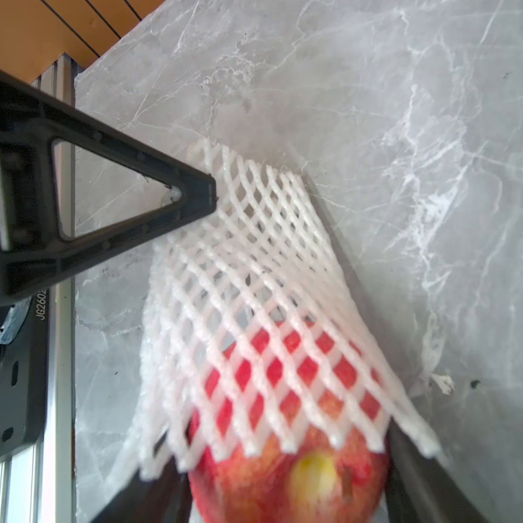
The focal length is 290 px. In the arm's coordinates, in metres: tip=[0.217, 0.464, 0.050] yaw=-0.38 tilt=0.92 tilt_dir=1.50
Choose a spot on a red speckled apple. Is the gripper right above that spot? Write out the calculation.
Red speckled apple: pixel (231, 496)
Going straight down, the gripper lands at: (323, 414)
Offset right in the picture: about -0.003 m
Offset up in the picture: about -0.012 m
Picture right, in the arm's axes = (cos(yaw), sin(yaw)) = (cos(-0.38), sin(-0.38)) = (0.929, -0.371)
Picture up, in the arm's axes = (-sin(yaw), cos(yaw)) = (0.371, 0.929)
Move = offset right * picture right + offset up * picture up = -0.003 * (0.929, -0.371) + (-0.012) * (0.371, 0.929) = (-0.007, -0.010) m
Target = tip + move = (0.217, 0.464) + (-0.007, -0.010) = (0.210, 0.454) m
Length of the move = sqrt((-0.007)^2 + (-0.010)^2) = 0.012 m
Lined up (within 0.02 m)? 0.012 < 0.02, so yes
